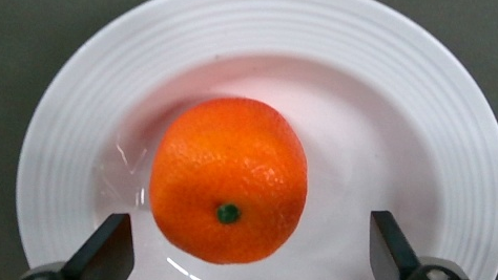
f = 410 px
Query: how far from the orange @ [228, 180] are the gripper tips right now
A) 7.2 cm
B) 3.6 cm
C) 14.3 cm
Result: B
